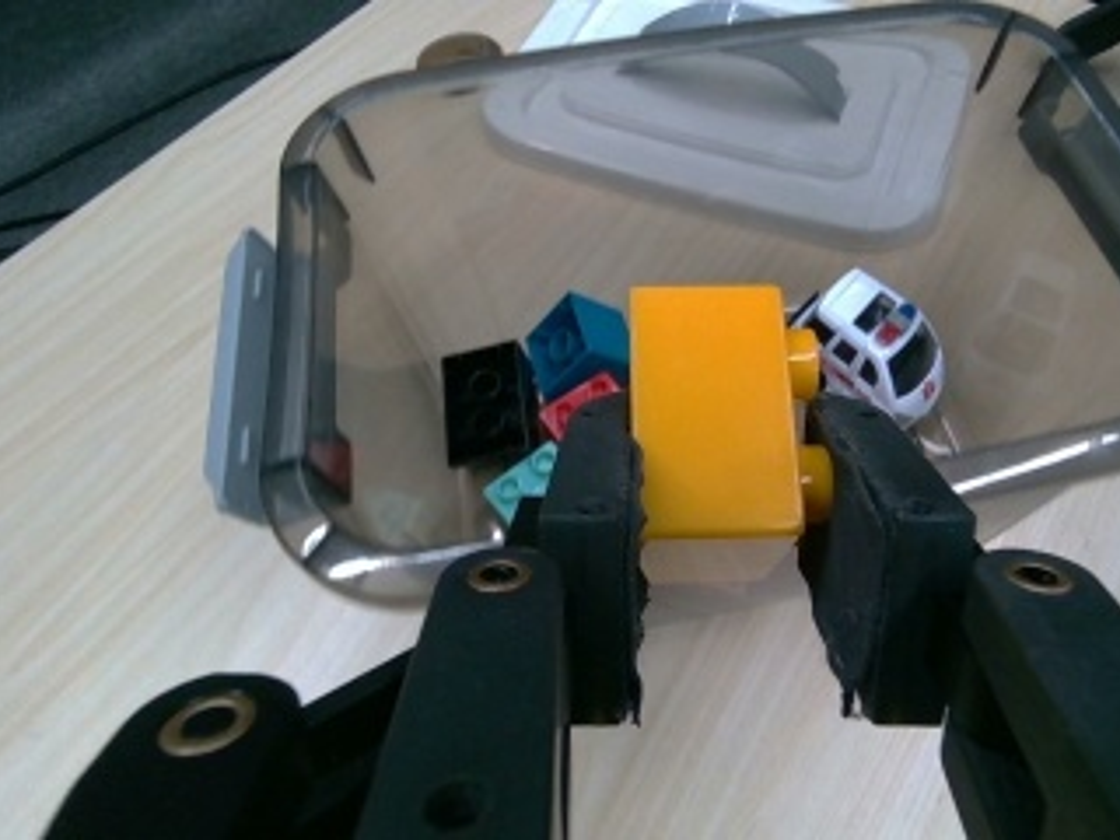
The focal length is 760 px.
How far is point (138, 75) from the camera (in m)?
1.422
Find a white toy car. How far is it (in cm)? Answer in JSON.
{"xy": [883, 348], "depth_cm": 28.4}
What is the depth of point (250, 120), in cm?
41.2
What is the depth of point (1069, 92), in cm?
22.8
